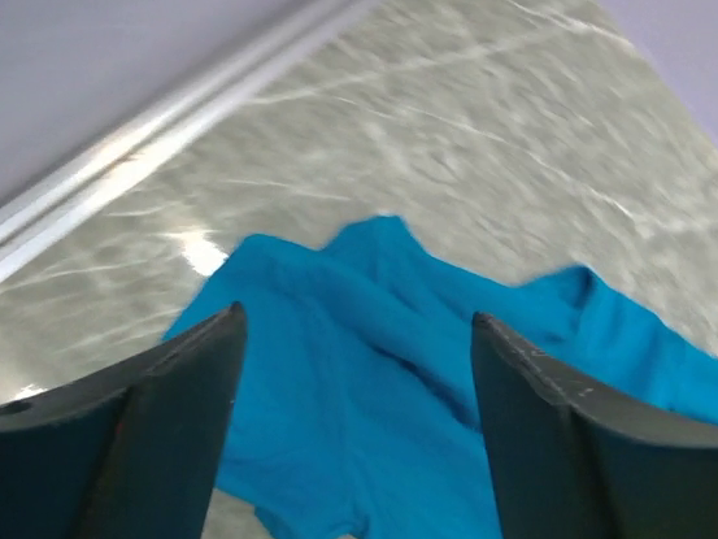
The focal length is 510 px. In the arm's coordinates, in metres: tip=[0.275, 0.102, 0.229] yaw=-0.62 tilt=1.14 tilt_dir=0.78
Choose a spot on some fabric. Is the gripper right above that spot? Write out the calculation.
Fabric: at (355, 438)
Where the gripper would land: (257, 353)
Offset right in the picture ≈ 0.070 m
Offset up in the picture ≈ -0.055 m
Picture right, in the arm's axes = (cos(yaw), sin(yaw)) = (cos(-0.62), sin(-0.62)) = (0.814, -0.581)
Picture up, in the arm's axes = (-sin(yaw), cos(yaw)) = (0.581, 0.814)
Move = offset right × picture right + offset up × picture up = 0.070 × (0.814, -0.581) + (-0.055) × (0.581, 0.814) = (0.025, -0.085) m
Target = tip + move = (0.275, 0.102) + (0.025, -0.085) = (0.300, 0.017) m
Distance to move = √(0.025² + (-0.085)²) = 0.089 m
Lined up (within 0.02 m)? 0.089 ≥ 0.02, so no
